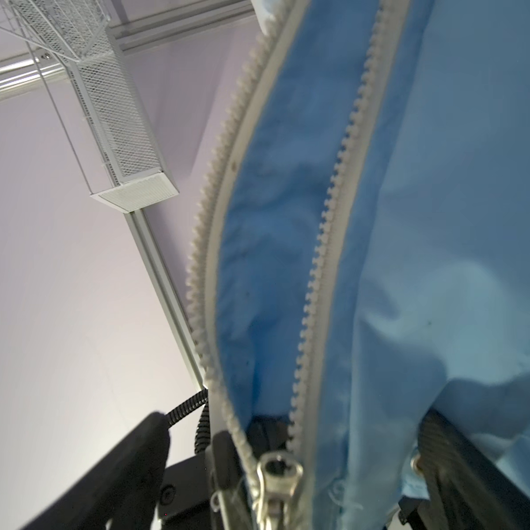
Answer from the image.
(1) The zip near <280, 492> within 2 inches of the fingers' ends? Return a boolean.
Solution: True
